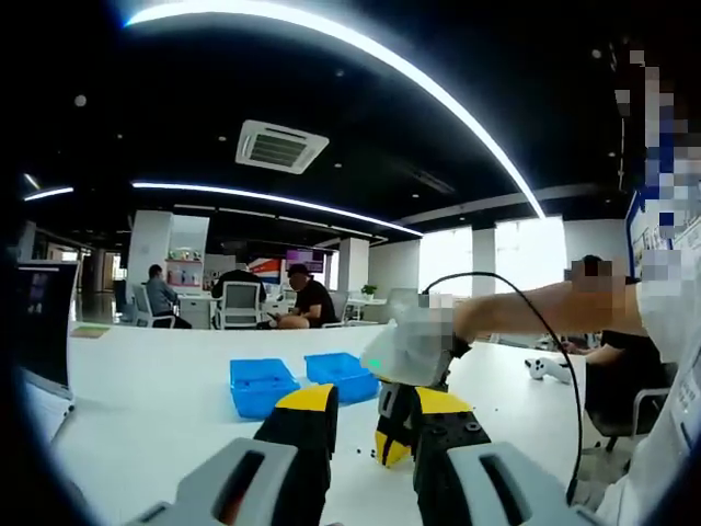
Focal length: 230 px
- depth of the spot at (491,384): 49 cm.
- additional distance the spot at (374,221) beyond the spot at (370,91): 330 cm.
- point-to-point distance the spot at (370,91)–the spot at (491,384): 228 cm.
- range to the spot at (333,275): 557 cm.
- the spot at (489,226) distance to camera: 448 cm.
